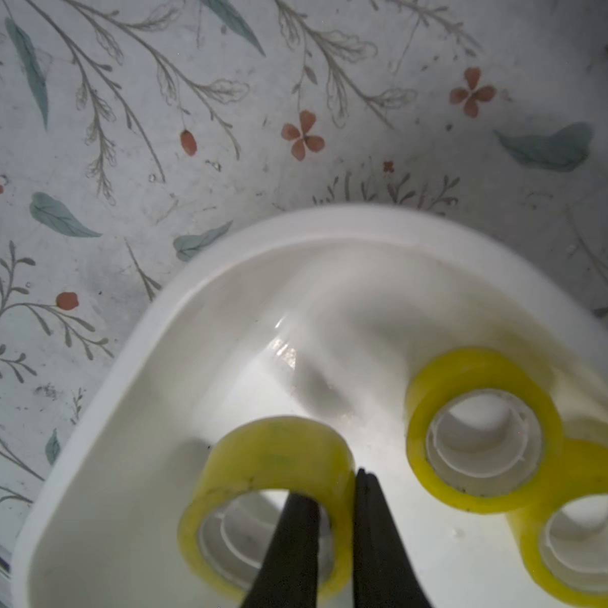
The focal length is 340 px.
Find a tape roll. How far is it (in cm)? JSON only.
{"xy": [484, 452], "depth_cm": 12.3}
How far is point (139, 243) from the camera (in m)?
0.14
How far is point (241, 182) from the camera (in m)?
0.12
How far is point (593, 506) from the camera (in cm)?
12.6
